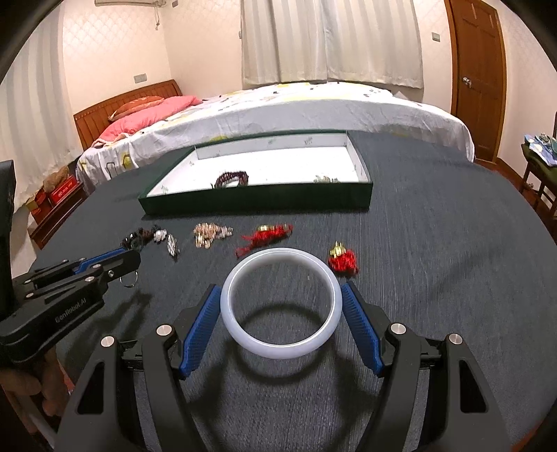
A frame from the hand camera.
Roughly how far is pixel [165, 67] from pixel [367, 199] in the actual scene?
The distance is about 258.7 centimetres.
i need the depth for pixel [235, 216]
About 25.5 centimetres from the camera.
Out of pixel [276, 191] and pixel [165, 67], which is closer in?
Pixel [276, 191] is the nearer one.
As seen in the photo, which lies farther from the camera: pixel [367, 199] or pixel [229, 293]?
It's pixel [367, 199].
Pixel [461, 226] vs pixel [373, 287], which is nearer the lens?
pixel [373, 287]
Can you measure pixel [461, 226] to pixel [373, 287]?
The distance is about 15.3 centimetres.
